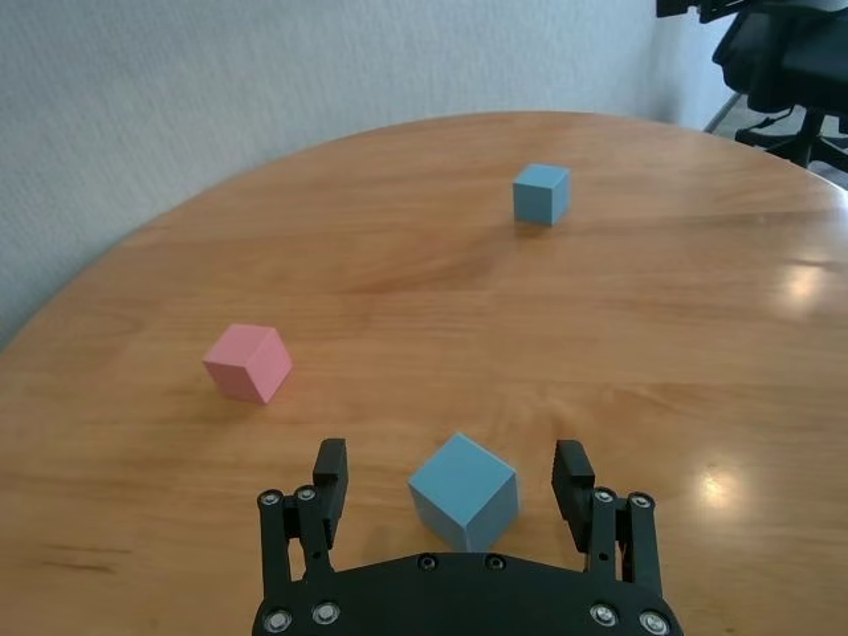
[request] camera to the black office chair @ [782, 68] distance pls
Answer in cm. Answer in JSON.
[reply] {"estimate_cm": 131.8}
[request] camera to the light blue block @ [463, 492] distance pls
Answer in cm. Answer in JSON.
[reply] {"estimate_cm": 19.1}
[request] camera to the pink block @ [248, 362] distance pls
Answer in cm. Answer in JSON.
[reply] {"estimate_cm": 26.9}
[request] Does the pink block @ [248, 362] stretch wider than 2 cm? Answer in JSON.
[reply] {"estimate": true}
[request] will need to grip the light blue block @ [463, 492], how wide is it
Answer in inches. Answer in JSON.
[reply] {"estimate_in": 1.7}
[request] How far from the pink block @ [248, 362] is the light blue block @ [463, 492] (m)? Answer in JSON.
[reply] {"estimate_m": 0.136}
